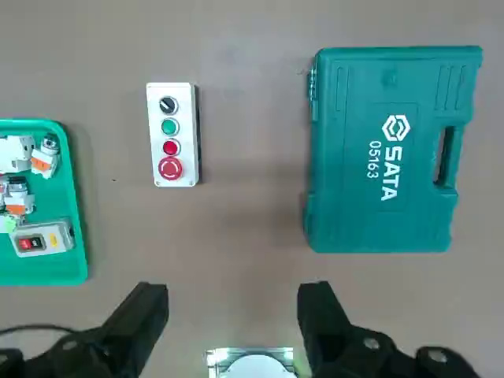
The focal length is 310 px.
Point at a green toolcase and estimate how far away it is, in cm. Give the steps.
Position in the image: (379, 220)
Opposite edges: (389, 252), (395, 47)
Apparent size = √((395 - 389)² + (252 - 47)²) = 205 px
Physical size ≈ 34.0 cm
Depth = focal length × physical size / apparent size = 310 × 34.0 / 205 = 51.4 cm
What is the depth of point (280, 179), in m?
0.59
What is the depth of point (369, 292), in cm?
65.3
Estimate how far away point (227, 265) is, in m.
0.64
